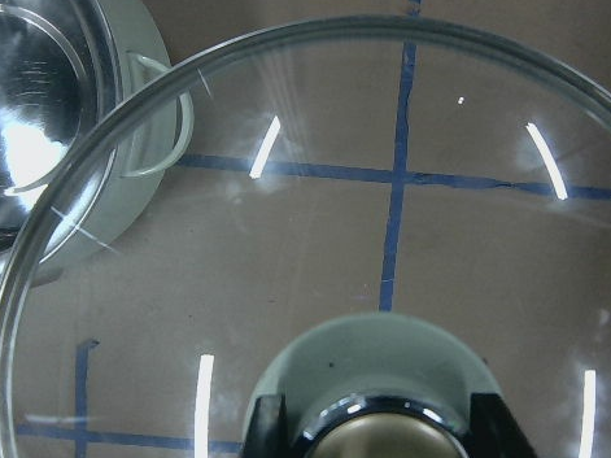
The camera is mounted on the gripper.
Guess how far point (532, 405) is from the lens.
19.6 inches
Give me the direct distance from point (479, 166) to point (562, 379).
7.5 inches
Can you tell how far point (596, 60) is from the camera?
17.8 inches
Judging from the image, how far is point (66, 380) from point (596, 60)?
19.5 inches
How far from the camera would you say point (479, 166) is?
18.5 inches
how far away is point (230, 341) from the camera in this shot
19.7 inches
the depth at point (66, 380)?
20.1 inches
